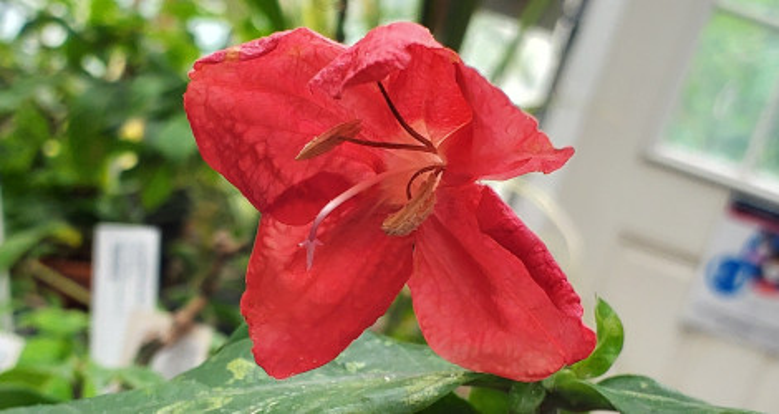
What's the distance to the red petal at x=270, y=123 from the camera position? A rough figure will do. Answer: 17cm
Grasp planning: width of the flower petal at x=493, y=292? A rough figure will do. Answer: 2cm
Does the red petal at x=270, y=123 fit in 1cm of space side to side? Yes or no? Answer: no
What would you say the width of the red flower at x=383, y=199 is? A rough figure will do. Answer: 5cm
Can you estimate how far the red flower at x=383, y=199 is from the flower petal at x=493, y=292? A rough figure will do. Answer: 2cm
